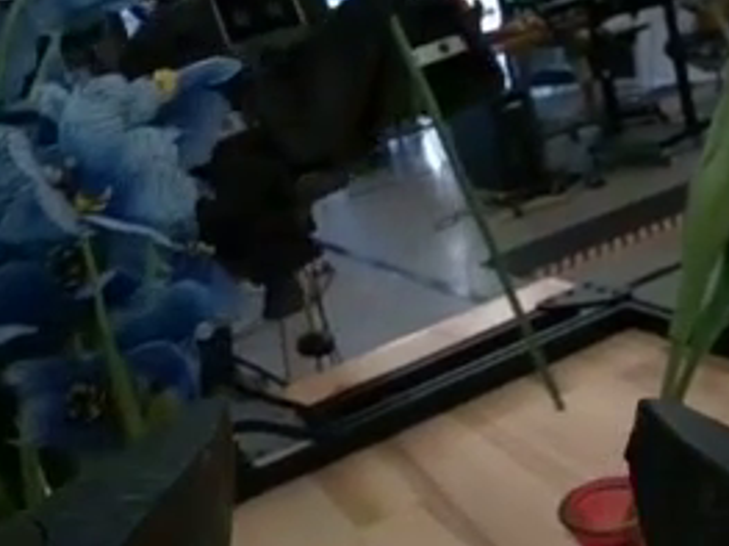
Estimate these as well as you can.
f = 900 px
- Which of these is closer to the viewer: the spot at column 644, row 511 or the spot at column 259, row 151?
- The spot at column 644, row 511.
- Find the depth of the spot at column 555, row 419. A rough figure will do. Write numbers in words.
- Six hundred twenty millimetres.
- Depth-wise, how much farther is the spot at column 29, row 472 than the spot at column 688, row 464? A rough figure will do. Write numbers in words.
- Ninety-six millimetres.
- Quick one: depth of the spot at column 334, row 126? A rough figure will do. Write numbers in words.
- Three hundred eighty-five millimetres.
